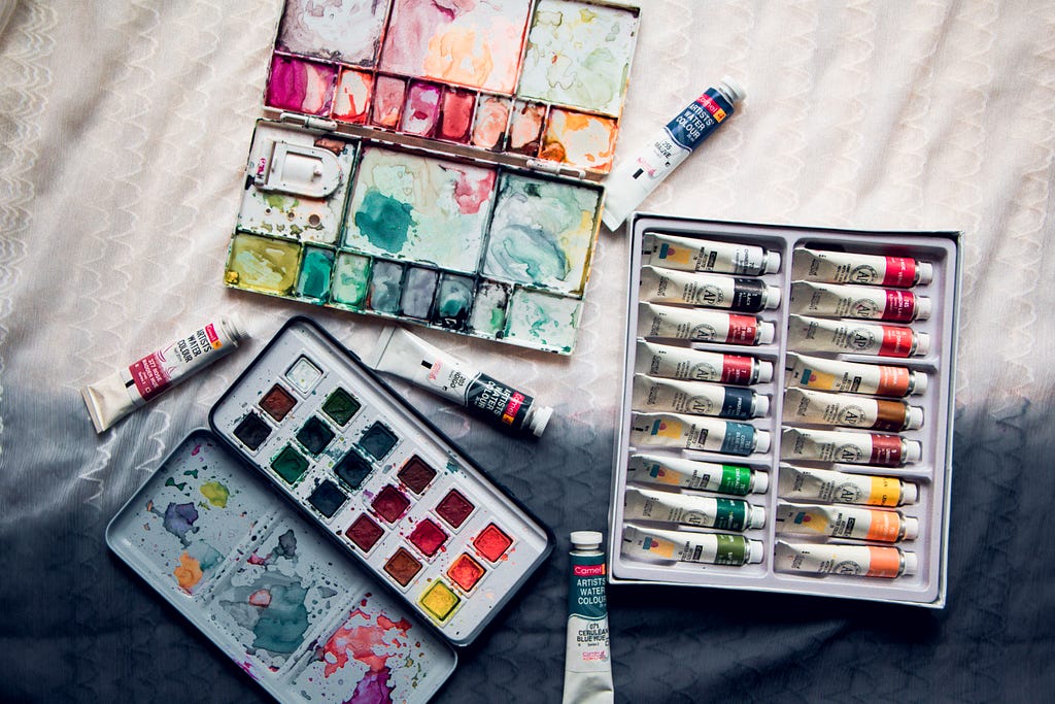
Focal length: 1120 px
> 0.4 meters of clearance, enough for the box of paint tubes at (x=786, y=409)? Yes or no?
yes
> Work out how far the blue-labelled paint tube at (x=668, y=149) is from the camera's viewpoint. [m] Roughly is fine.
0.54 meters
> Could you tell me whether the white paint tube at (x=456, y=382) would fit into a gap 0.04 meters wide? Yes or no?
yes
